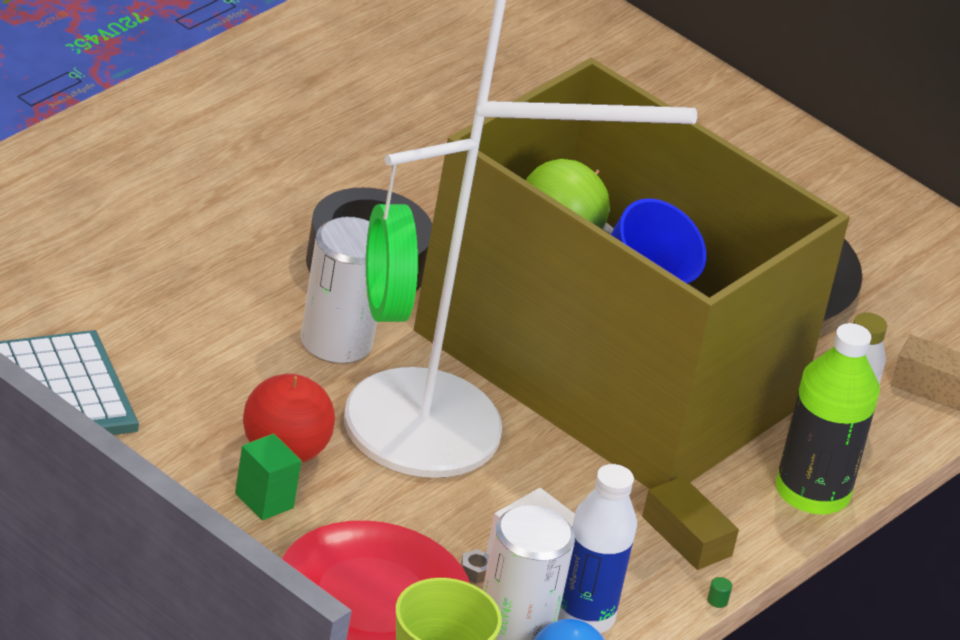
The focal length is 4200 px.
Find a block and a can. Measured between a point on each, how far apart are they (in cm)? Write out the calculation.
Block: at (690, 523), depth: about 363.2 cm
Can: at (339, 294), depth: about 372.7 cm
Offset in the image plane: about 36.5 cm
Depth offset = 372.7 - 363.2 = 9.5 cm
Distance = sqrt(offset in the image plane^2 + depth offset^2) = sqrt(36.5^2 + 9.5^2) = 37.7 cm
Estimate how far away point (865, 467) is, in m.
3.777
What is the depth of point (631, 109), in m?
3.453
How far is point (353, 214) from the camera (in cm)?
390.5
